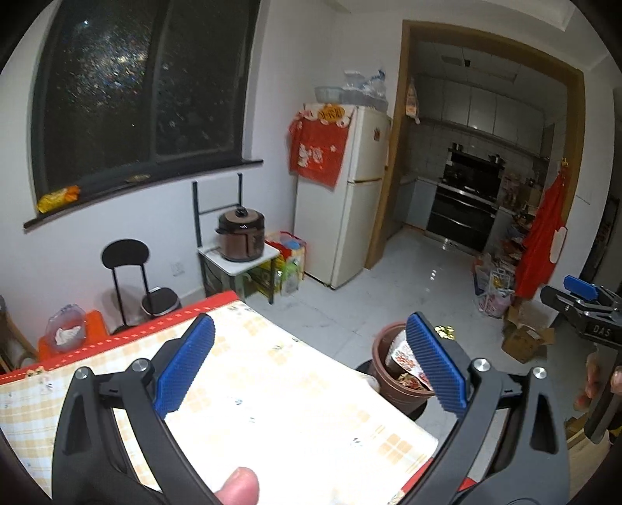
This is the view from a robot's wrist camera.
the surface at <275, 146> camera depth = 162.7 centimeters
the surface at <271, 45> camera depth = 117.5 centimeters
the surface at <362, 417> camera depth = 34.7 centimeters
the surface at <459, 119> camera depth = 241.4 centimeters
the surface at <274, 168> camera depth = 171.0 centimeters
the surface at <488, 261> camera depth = 208.4 centimeters
